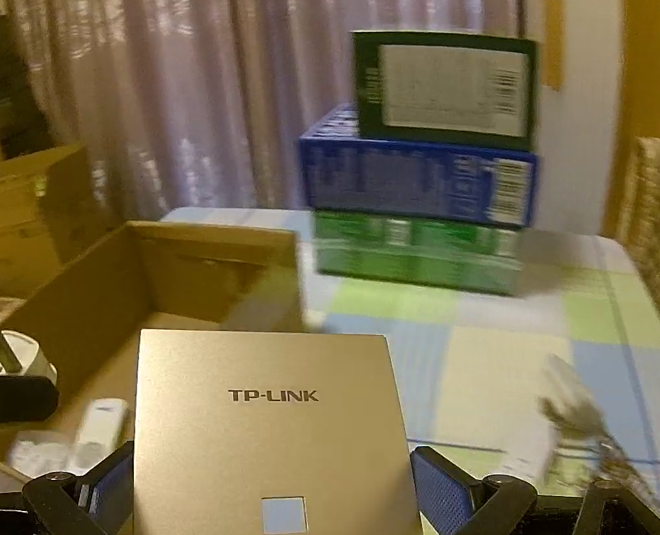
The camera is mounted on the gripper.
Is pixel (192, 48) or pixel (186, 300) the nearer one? Pixel (186, 300)
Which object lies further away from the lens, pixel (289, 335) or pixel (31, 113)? Pixel (31, 113)
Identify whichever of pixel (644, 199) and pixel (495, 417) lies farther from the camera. Pixel (644, 199)
